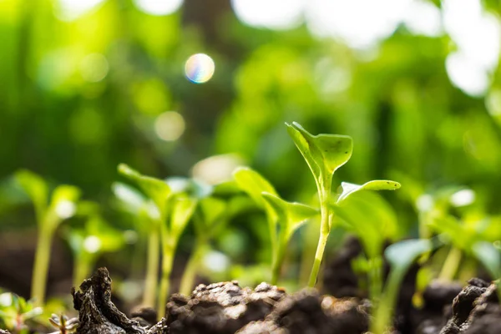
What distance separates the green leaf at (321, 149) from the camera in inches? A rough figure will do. 8 inches
